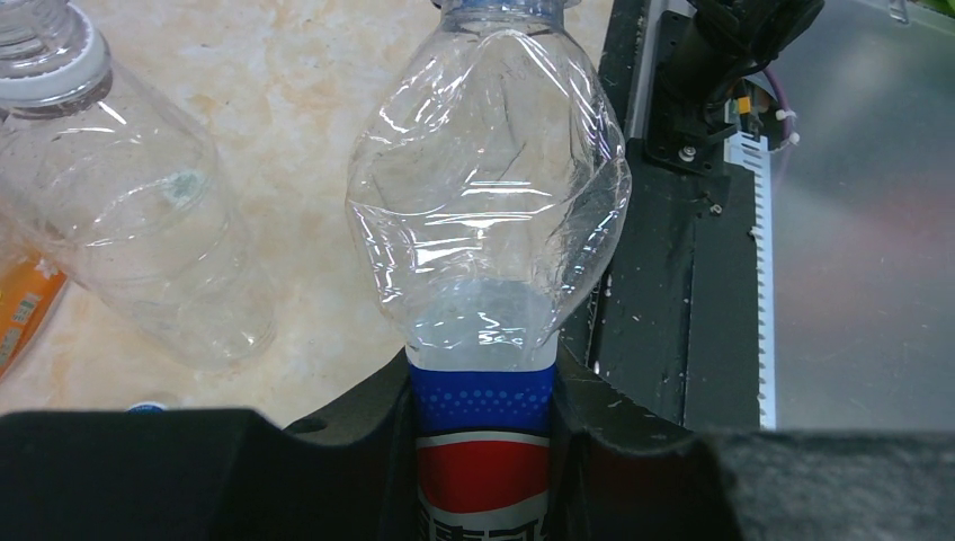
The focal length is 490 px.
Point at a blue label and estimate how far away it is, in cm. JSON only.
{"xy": [469, 400], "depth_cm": 8.9}
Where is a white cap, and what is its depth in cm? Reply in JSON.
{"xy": [51, 85], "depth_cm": 11.7}
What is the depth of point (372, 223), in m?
0.094
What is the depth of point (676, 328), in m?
0.338
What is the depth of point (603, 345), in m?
0.326
